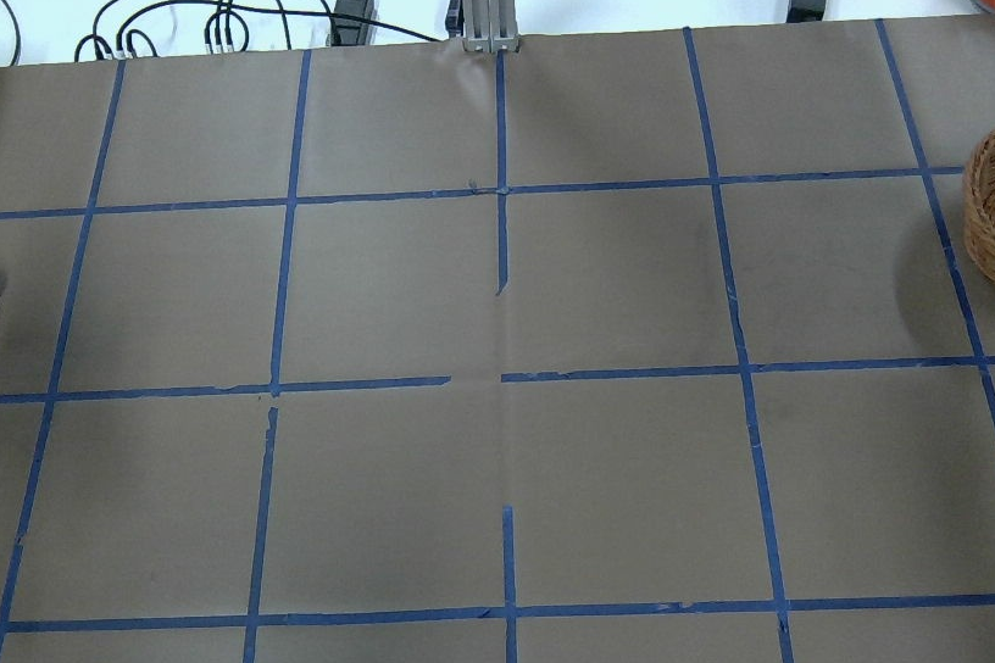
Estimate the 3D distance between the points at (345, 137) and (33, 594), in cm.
61.1
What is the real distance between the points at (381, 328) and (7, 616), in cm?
45.7
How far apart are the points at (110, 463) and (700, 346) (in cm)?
62.2
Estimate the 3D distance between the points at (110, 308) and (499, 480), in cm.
48.2
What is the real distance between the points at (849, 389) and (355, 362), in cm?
51.1
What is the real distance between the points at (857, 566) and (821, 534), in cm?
4.2
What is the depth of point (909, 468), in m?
0.824
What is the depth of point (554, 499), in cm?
83.0
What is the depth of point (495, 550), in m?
0.807
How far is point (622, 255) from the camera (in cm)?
93.9
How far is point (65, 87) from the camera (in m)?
1.093
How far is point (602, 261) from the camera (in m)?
0.937
